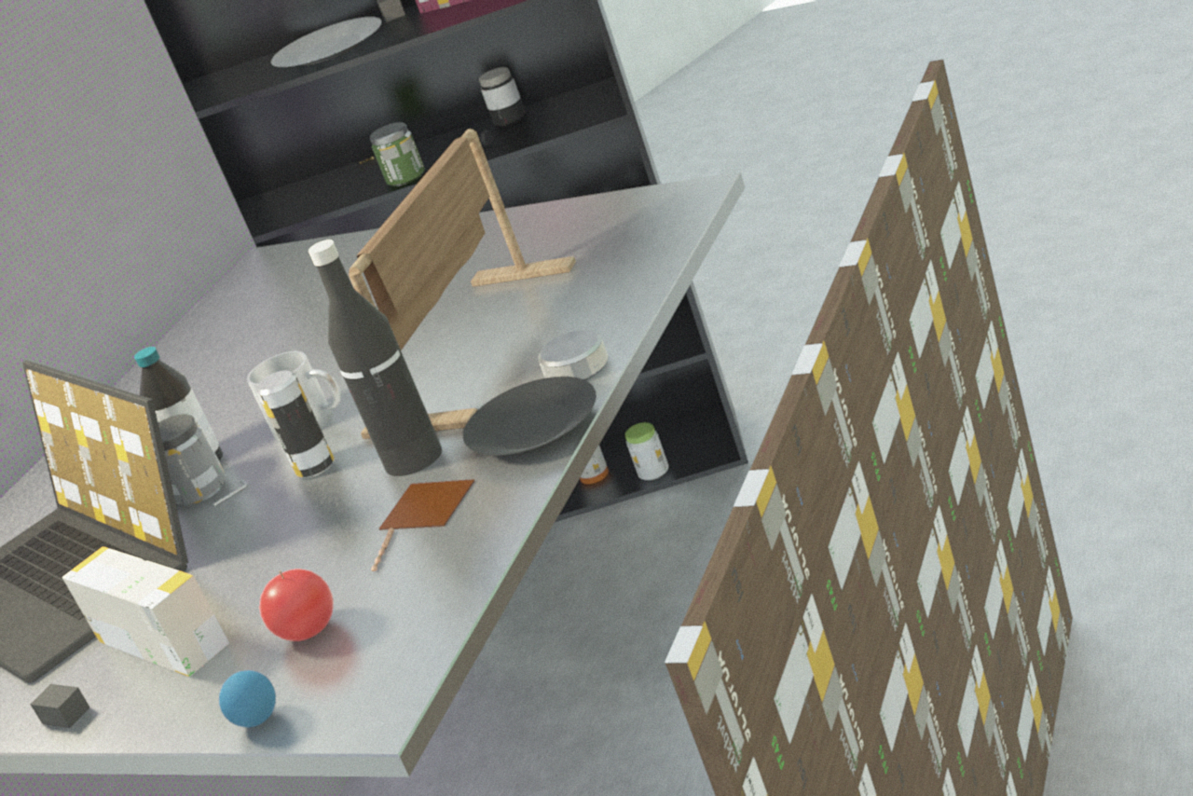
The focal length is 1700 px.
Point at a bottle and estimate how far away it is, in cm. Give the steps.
Pixel: (376, 372)
Endpoints: (319, 242), (417, 471)
Span in the image = √((417 - 319)² + (471 - 242)²) = 249 px
Actual span ≈ 30.7 cm
Depth = focal length × actual span / span in the image = 1700 × 30.7 / 249 = 209.6 cm
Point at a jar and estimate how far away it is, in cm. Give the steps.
Pixel: (190, 459)
Endpoints: (184, 414), (203, 500)
Span in the image = √((203 - 184)² + (500 - 414)²) = 88 px
Actual span ≈ 11.3 cm
Depth = focal length × actual span / span in the image = 1700 × 11.3 / 88 = 218.3 cm
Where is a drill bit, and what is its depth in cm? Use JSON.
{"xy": [383, 548], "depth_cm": 193.9}
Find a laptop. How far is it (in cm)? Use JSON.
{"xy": [90, 514], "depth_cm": 220.8}
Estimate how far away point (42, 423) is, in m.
2.236
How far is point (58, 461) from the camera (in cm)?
223.6
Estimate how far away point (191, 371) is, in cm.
258.2
